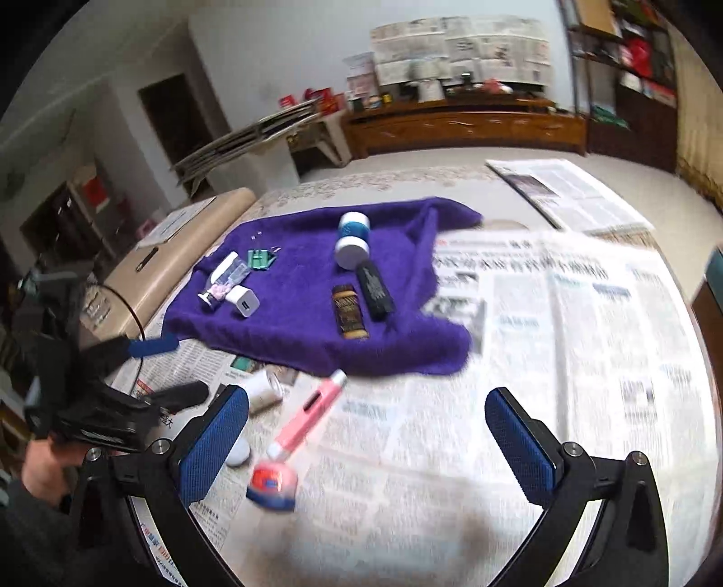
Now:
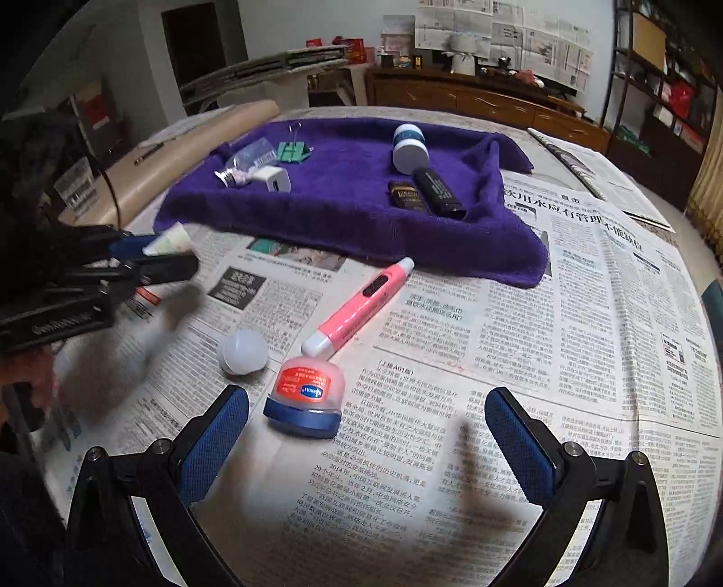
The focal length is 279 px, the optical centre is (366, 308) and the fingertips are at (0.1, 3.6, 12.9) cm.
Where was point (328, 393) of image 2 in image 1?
[282, 485]
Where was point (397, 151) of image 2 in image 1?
[338, 253]
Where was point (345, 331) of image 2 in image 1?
[293, 440]
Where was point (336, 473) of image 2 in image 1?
[296, 533]
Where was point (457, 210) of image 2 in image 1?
[386, 312]
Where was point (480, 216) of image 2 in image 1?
[389, 328]
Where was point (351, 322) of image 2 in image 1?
[297, 432]
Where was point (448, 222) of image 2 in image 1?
[364, 342]
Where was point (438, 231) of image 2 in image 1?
[357, 352]
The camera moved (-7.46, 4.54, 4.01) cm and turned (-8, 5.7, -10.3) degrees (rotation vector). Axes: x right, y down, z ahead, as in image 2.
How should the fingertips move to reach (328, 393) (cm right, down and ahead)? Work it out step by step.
Match in image 1: (282, 485)
Lens distortion: too large to triangulate
Depth ≈ 12.1 cm
Right of the camera = (x − centre x) × depth ÷ focal length = (328 − 366) × 12.1 ÷ 279 = -1.6 cm
Down from the camera = (y − centre y) × depth ÷ focal length = (393 − 308) × 12.1 ÷ 279 = 3.7 cm
Offset = (right, down, depth) − fingertips = (-1.6, 3.7, 12.1) − (0.1, 3.6, 12.9) = (-1.7, 0.1, -0.8) cm
Between the fingers? yes
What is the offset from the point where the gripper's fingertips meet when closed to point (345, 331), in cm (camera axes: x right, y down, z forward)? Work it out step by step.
Match in image 1: (293, 440)
Lens distortion: too large to triangulate
Depth ≈ 14.6 cm
Right of the camera = (x − centre x) × depth ÷ focal length = (345 − 366) × 14.6 ÷ 279 = -1.1 cm
Down from the camera = (y − centre y) × depth ÷ focal length = (331 − 308) × 14.6 ÷ 279 = 1.2 cm
Offset = (right, down, depth) − fingertips = (-1.1, 1.2, 14.6) − (0.1, 3.6, 12.9) = (-1.2, -2.4, 1.7) cm
Between the fingers? no
